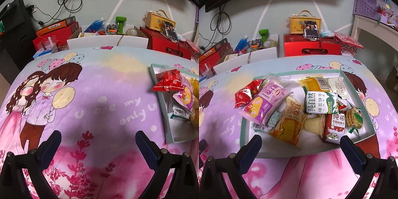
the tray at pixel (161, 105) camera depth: 19 centimetres.
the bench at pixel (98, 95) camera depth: 23 centimetres.
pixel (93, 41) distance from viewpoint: 40 centimetres.
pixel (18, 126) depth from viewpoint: 20 centimetres.
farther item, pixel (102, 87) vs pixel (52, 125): Pixel (102, 87).
